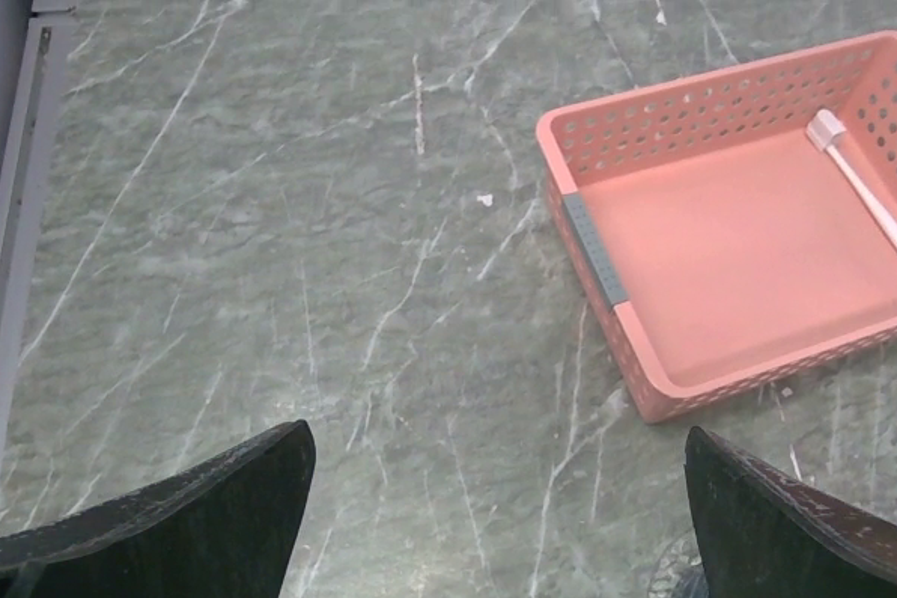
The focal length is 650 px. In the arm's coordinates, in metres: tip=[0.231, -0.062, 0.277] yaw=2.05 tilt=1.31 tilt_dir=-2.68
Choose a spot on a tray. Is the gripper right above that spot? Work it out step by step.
Tray: pixel (748, 280)
Where the gripper would land: (478, 574)
Offset right in the picture ≈ 0.190 m
Offset up in the picture ≈ 0.209 m
Picture right, in the arm's axes = (cos(yaw), sin(yaw)) = (cos(2.05), sin(2.05)) = (-0.461, 0.887)
Picture up, in the arm's axes = (-sin(yaw), cos(yaw)) = (-0.887, -0.461)
Move = offset right × picture right + offset up × picture up = 0.190 × (-0.461, 0.887) + 0.209 × (-0.887, -0.461) = (-0.273, 0.072) m
New position = tip + move = (0.231, -0.062) + (-0.273, 0.072) = (-0.042, 0.010) m
Length of the move = √((-0.273)² + 0.072²) = 0.282 m
Lined up (within 0.02 m)? 0.282 ≥ 0.02, so no
